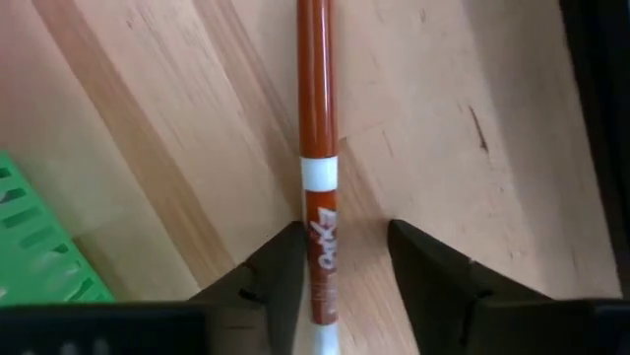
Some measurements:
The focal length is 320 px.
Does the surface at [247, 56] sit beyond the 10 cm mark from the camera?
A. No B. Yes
A
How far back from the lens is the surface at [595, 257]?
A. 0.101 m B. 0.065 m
A
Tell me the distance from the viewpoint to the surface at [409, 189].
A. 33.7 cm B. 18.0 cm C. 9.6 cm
C
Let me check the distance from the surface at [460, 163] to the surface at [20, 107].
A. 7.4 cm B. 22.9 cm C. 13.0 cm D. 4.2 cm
C
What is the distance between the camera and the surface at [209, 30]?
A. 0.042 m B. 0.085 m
B
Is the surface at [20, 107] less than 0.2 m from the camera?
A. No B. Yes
B
